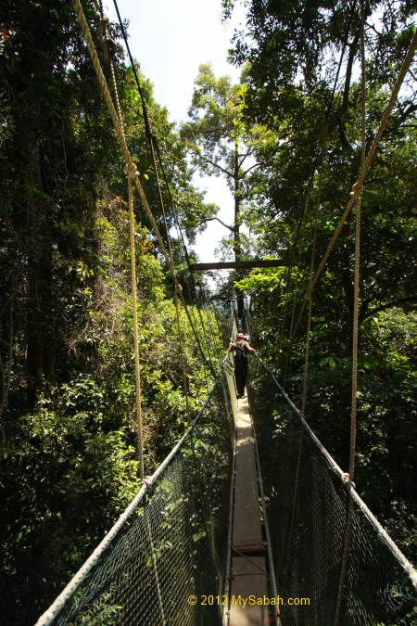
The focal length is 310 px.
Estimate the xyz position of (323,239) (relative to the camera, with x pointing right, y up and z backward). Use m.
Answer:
(0.87, 0.55, -2.35)

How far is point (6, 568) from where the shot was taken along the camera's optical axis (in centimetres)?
201

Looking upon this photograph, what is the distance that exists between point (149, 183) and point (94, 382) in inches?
311

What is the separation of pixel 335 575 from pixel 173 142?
7.88 m

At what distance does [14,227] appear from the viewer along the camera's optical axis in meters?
2.38

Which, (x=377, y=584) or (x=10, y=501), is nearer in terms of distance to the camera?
(x=377, y=584)

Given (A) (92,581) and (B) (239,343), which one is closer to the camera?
(A) (92,581)

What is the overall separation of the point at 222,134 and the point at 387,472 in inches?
446

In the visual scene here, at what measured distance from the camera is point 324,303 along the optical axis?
263 centimetres

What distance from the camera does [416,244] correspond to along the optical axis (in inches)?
80.5

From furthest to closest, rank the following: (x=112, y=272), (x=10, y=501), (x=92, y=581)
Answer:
(x=112, y=272), (x=10, y=501), (x=92, y=581)

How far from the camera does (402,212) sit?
214 cm

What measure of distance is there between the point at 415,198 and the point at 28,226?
9.47 ft

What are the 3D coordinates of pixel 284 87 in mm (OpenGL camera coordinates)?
(626, 1865, -2580)

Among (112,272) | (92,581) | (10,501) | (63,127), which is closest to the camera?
(92,581)

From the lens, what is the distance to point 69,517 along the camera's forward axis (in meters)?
2.12

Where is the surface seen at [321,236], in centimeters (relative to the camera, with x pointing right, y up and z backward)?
(85, 58, -235)

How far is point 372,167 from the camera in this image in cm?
272

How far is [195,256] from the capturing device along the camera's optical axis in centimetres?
1090

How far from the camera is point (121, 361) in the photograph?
3.19 metres

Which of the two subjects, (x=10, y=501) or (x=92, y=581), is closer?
(x=92, y=581)

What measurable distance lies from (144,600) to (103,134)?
3274mm

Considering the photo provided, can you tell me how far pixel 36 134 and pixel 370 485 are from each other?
10.7 ft
